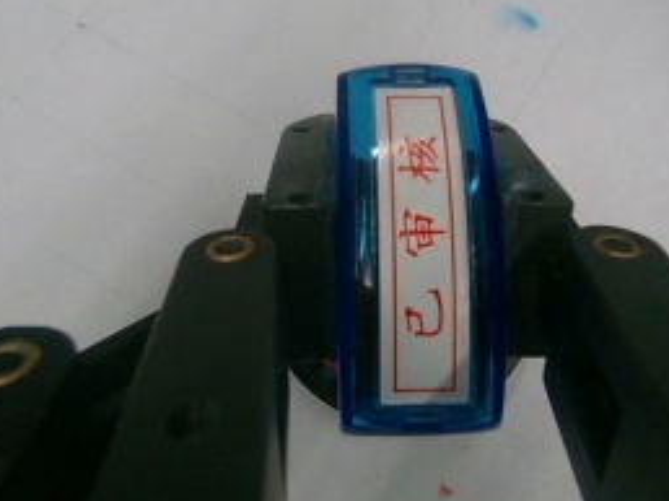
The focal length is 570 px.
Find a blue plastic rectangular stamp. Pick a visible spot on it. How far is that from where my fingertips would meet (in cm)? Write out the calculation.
Where the fingertips would meet: pixel (390, 176), depth ≈ 10.8 cm
Blue plastic rectangular stamp: pixel (421, 221), depth ≈ 8.8 cm
Ahead = object depth - fingertip depth = 8.8 - 10.8 = -2.0 cm
Right of the fingertips ≈ 0.4 cm
Down from the fingertips ≈ 0.8 cm
Total distance = √(ahead² + right² + down²) = √((-2.0)² + 0.4² + 0.8²) = 2.2 cm
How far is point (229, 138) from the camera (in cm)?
16.4
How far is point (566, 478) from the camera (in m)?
0.141
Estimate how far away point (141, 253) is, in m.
0.155
